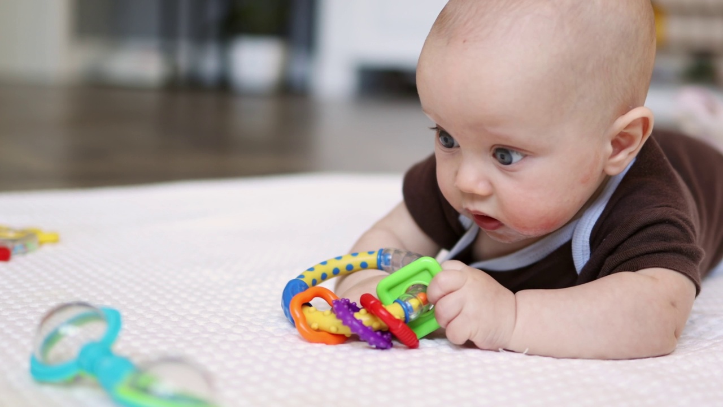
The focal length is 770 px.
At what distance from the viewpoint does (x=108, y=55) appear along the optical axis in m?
3.87

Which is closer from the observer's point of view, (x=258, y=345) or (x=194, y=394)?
(x=194, y=394)

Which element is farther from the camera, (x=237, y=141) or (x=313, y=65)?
(x=313, y=65)

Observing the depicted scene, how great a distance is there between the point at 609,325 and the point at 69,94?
2.82m

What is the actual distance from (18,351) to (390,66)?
3422 millimetres

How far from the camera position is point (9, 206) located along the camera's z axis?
1.09 metres

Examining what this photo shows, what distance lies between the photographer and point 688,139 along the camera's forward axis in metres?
0.92

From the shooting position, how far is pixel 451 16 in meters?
0.62

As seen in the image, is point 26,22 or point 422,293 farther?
point 26,22

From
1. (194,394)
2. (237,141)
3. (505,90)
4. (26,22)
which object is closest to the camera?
(194,394)

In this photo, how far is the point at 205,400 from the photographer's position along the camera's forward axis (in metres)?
0.42

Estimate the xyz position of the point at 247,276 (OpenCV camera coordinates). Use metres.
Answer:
(-0.12, 0.08, 0.81)

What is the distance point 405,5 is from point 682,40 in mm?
1214

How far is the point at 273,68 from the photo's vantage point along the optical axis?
3836 millimetres

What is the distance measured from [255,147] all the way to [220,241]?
1074 millimetres

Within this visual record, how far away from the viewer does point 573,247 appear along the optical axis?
0.70 m

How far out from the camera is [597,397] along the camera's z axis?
0.51 m

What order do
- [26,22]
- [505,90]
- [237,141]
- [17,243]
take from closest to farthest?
1. [505,90]
2. [17,243]
3. [237,141]
4. [26,22]

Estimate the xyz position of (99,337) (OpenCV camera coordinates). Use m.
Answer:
(-0.16, 0.08, 0.48)

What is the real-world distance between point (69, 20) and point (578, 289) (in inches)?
142

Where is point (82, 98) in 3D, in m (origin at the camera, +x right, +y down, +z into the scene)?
(-1.06, -0.40, 2.92)

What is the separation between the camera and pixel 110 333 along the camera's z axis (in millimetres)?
479

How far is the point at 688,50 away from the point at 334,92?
161 cm
